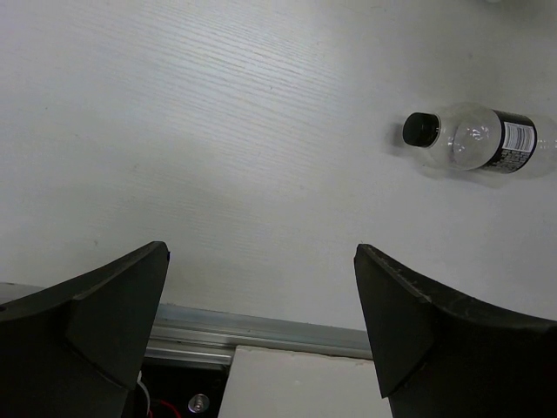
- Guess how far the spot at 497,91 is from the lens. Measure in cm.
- 35.1 cm
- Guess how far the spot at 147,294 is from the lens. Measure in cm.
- 12.7 cm
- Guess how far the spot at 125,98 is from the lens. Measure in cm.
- 27.1 cm
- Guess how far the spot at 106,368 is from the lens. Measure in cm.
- 9.6 cm
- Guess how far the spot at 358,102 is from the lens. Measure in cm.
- 31.8 cm
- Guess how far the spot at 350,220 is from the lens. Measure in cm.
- 33.8 cm
